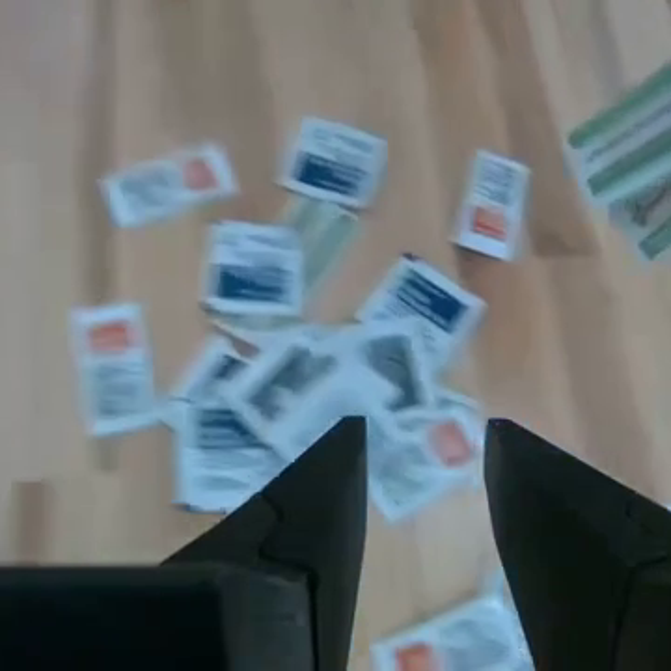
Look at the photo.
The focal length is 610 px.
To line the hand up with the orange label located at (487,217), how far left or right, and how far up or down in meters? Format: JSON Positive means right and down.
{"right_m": 0.053, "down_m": 0.000}

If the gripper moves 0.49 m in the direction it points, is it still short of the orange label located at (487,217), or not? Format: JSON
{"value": false}

